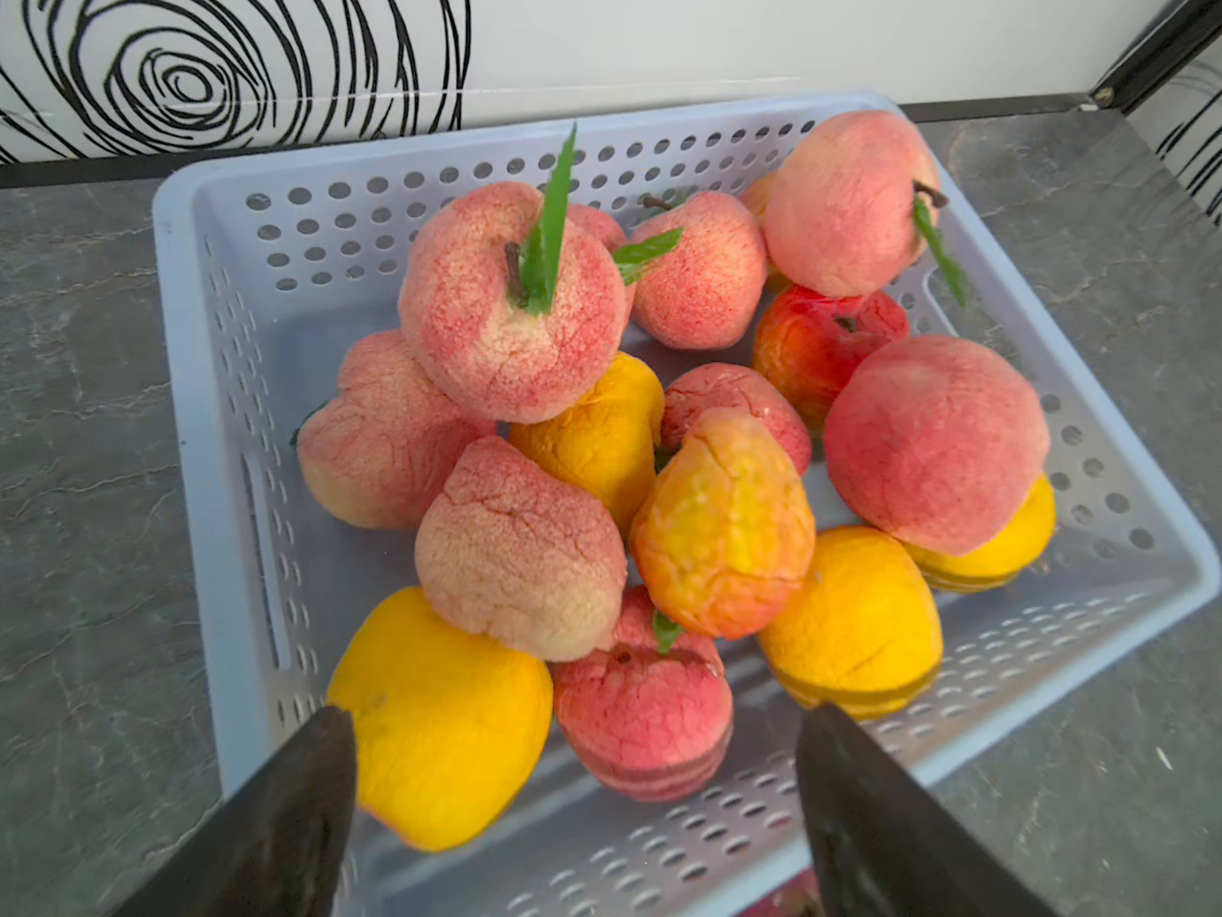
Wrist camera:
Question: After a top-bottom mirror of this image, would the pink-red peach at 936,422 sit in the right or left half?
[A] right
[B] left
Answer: A

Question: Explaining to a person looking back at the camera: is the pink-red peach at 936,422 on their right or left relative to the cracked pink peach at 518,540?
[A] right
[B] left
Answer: B

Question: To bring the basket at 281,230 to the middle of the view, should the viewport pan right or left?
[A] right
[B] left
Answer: B

